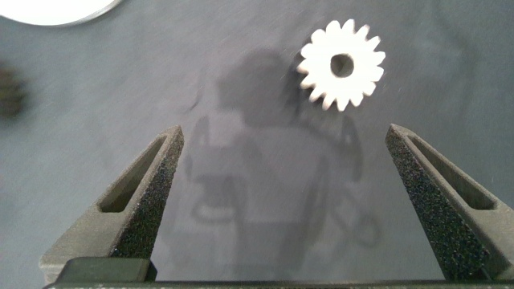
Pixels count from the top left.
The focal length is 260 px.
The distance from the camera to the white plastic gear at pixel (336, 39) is 6 in.
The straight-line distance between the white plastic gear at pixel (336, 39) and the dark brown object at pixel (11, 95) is 9 in.
